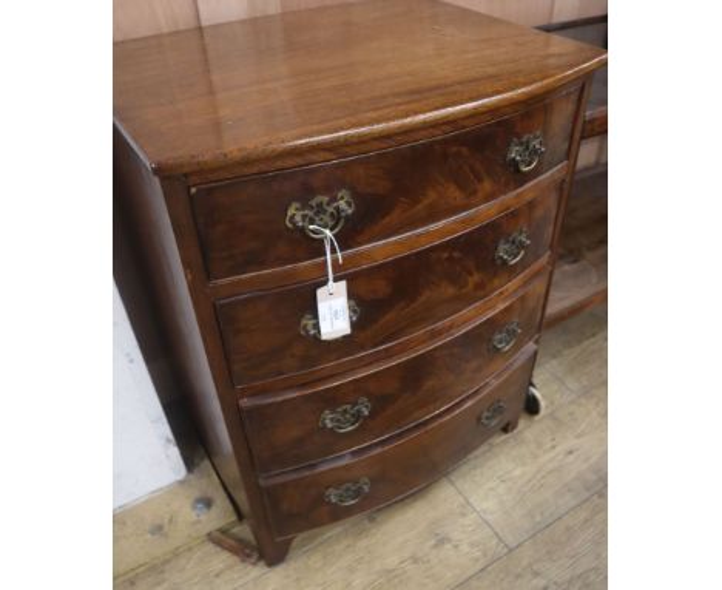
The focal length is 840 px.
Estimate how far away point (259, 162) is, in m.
0.834
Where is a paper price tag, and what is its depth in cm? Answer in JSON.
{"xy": [334, 311], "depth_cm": 96.6}
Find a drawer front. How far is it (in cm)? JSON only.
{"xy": [374, 192], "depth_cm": 90.9}
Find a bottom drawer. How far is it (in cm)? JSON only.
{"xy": [397, 459], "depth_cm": 120.7}
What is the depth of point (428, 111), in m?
0.874
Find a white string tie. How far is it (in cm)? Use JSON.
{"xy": [329, 252], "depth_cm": 90.8}
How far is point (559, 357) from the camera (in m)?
1.713
